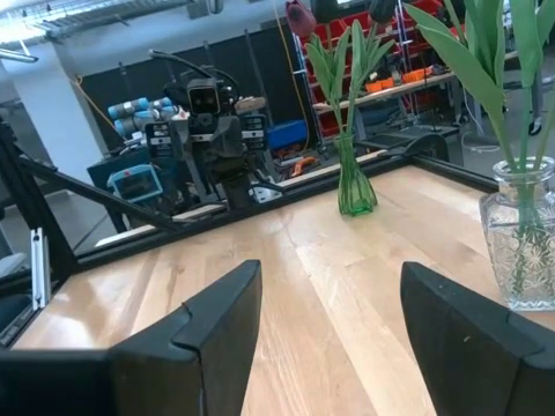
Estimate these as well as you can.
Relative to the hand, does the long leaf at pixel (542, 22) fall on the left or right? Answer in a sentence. Aligning the TCP with the long leaf at pixel (542, 22) requires a shift to the right.
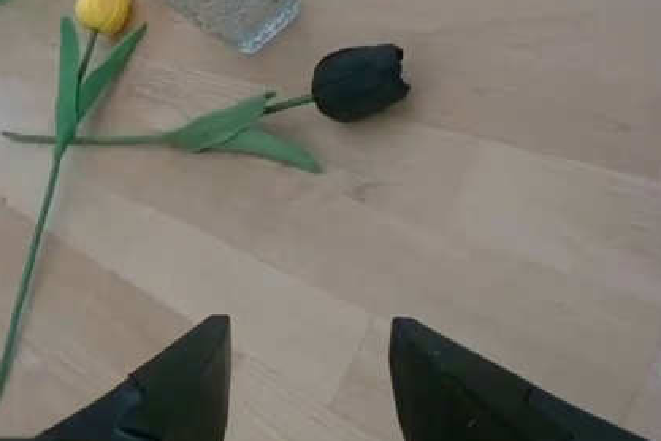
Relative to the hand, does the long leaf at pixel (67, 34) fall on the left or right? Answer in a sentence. Aligning the TCP with the long leaf at pixel (67, 34) requires a shift to the left.
